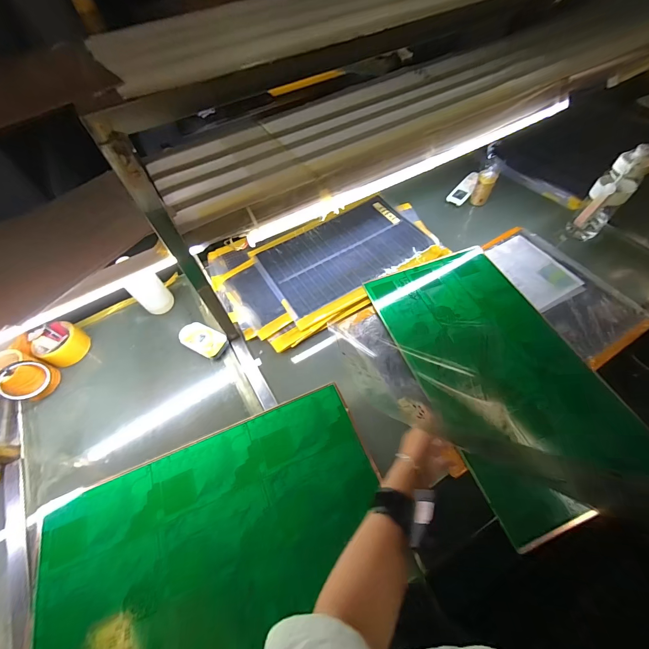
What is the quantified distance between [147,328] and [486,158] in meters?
1.016

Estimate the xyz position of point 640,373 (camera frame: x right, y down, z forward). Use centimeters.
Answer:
(140.4, 21.7, 135.1)

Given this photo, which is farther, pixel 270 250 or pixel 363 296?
pixel 270 250

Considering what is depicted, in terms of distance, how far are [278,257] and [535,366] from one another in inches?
27.28

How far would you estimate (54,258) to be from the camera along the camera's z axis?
54.1 cm

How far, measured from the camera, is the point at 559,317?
0.735 meters

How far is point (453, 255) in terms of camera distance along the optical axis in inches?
32.65

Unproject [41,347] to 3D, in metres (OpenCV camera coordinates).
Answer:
(-0.649, 0.053, 0.697)

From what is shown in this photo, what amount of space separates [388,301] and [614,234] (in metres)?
0.733

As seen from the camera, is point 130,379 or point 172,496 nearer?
point 172,496

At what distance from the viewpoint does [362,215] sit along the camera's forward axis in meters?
0.946

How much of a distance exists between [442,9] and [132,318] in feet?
2.904

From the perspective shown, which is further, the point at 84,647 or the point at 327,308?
the point at 327,308

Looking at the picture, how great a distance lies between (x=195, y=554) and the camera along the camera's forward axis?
20.57 inches

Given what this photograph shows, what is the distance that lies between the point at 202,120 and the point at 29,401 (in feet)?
4.513

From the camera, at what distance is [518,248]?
84.7 centimetres

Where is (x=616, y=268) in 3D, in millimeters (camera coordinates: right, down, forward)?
(937, -180, 975)

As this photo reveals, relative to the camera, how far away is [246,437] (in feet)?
2.036

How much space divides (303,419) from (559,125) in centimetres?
170.3

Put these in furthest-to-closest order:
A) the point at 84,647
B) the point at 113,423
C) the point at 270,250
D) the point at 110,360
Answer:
the point at 270,250, the point at 110,360, the point at 113,423, the point at 84,647

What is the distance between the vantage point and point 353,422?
0.623 m

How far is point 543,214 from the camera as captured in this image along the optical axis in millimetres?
981

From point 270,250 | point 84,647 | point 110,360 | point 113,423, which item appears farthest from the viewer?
point 270,250
